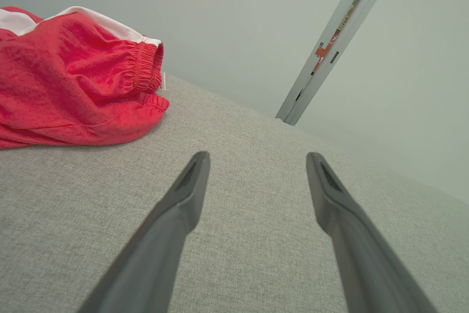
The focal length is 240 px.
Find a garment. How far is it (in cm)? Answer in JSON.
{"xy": [53, 81], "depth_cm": 19.2}
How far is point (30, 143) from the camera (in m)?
0.202
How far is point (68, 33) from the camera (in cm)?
21.3
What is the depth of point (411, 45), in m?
0.666
